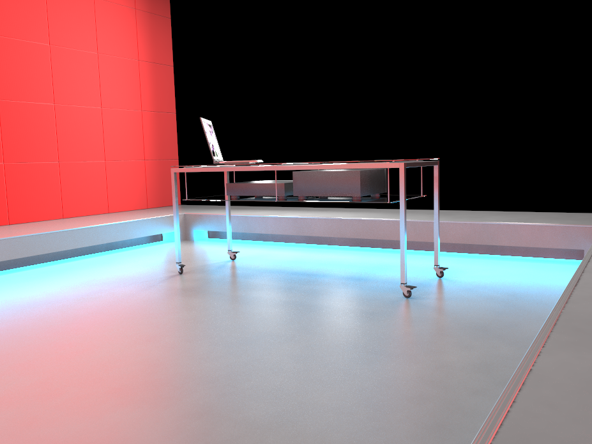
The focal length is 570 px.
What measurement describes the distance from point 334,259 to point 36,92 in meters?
2.92

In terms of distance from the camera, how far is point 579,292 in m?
1.81

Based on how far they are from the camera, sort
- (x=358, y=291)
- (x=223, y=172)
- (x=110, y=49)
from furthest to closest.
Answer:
(x=223, y=172), (x=110, y=49), (x=358, y=291)

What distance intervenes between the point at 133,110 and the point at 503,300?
13.9ft

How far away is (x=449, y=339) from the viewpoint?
2.17m

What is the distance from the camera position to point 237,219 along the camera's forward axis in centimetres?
489

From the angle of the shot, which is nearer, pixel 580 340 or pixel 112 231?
pixel 580 340

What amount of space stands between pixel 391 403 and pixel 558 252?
2.60m

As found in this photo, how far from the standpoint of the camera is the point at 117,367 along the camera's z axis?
6.52ft

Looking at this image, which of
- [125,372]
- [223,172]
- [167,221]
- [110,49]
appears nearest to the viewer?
[125,372]

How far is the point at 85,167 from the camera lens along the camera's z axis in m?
5.23

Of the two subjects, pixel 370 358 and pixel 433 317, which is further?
pixel 433 317

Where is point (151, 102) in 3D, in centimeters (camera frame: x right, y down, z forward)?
(-150, -124, 589)

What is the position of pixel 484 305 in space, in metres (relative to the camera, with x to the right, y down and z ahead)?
(0.88, 0.39, 2.64)

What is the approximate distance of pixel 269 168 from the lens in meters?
3.18

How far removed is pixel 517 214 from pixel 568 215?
1.14 ft

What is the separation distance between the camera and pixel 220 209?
5478 millimetres

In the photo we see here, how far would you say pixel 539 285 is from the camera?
9.88ft

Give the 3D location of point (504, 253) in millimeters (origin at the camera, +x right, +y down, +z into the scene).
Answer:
(1452, 223, 3934)

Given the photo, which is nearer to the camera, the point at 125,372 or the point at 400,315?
the point at 125,372

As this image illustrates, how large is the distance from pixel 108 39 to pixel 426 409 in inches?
195

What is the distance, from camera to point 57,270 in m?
3.90

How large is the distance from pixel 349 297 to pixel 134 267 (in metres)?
1.75
